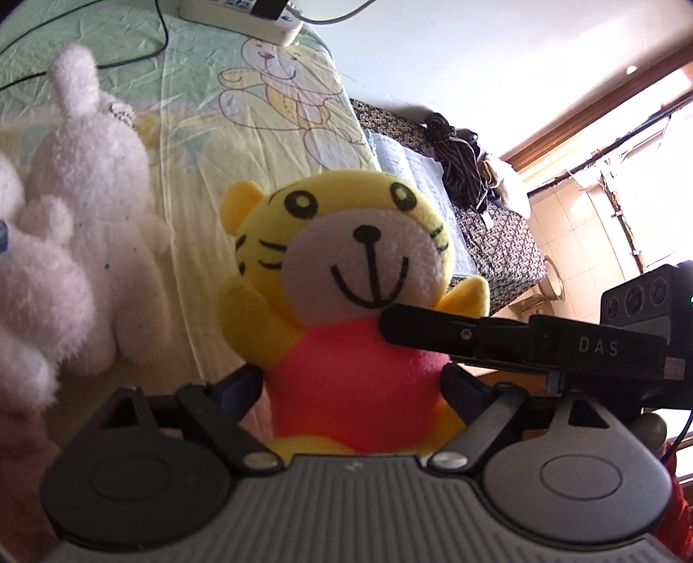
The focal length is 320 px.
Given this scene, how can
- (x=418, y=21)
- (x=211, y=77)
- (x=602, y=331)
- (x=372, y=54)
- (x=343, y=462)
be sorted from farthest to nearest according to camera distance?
(x=372, y=54) > (x=418, y=21) > (x=211, y=77) > (x=602, y=331) > (x=343, y=462)

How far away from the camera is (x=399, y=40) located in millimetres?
480

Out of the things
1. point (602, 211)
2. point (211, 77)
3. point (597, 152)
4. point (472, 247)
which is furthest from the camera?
point (602, 211)

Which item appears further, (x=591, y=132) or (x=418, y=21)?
(x=591, y=132)

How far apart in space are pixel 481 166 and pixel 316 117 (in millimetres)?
683

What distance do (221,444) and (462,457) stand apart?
0.177 feet

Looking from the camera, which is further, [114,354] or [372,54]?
[372,54]

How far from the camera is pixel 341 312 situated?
129 mm

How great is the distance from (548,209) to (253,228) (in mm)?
2483

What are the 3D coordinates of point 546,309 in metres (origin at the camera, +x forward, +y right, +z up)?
(1.965, 1.317, -0.144)

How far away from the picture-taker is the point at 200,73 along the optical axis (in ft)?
0.77

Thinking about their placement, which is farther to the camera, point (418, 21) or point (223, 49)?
point (418, 21)

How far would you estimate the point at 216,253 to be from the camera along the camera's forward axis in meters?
0.19

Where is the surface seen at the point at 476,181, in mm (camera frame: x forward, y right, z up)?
(679, 274, 244)

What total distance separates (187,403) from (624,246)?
2357 millimetres

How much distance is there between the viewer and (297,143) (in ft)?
0.90

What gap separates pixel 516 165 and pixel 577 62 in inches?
20.32

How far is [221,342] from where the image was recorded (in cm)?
17.5

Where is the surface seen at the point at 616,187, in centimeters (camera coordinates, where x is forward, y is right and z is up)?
(152.8, 170.7, 66.0)

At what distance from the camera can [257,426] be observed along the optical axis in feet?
0.55

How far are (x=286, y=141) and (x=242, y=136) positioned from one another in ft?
0.14

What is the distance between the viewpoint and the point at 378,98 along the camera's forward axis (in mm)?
635

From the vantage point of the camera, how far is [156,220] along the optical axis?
6.47 inches
